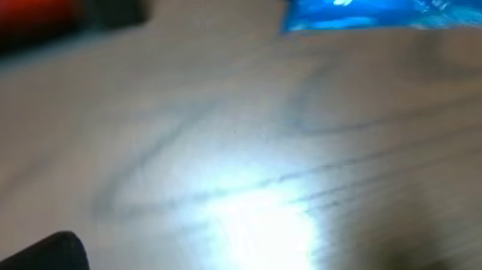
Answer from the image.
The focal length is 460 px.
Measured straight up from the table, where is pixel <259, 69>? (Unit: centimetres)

roughly 0.0 centimeters

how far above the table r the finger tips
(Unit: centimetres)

roughly 20.4 centimeters

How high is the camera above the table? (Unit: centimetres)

roughly 28.9 centimeters

